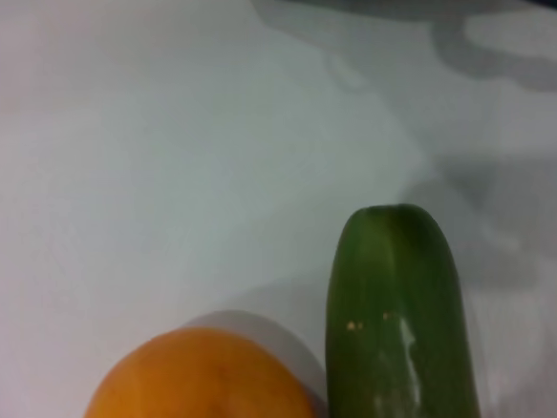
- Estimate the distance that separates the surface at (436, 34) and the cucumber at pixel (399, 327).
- It comes to 13 cm.
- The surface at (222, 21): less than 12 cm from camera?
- no
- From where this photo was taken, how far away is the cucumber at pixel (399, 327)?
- 17 cm or so.
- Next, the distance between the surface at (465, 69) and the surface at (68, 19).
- 18 cm or so.
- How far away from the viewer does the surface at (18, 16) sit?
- Its depth is about 26 cm.
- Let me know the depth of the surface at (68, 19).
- Close to 26 cm.
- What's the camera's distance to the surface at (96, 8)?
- 26 cm, roughly.
